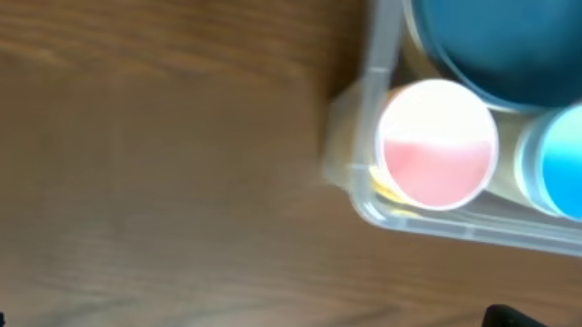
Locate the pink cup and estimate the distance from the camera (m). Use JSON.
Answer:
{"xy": [437, 146], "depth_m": 0.306}

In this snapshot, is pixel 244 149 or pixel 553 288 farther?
pixel 553 288

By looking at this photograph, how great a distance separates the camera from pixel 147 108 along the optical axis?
0.39m

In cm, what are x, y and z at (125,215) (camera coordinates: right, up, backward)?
(-13.4, -4.2, -38.4)

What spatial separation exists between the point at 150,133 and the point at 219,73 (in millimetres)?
75

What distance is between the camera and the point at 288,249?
1.361ft

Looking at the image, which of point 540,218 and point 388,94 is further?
point 540,218

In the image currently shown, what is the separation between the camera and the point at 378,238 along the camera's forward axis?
0.43m

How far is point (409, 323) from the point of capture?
440 millimetres

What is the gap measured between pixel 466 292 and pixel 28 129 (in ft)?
1.29

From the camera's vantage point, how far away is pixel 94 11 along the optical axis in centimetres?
37.7

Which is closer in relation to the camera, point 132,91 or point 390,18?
point 390,18

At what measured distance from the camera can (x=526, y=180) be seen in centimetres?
34.4

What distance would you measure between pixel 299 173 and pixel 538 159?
172mm

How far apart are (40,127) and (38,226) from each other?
0.256 ft

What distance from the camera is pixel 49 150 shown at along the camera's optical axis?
1.213 feet

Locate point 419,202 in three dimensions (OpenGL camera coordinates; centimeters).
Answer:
(7.4, -2.3, -30.1)

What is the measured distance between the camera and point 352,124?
333 mm
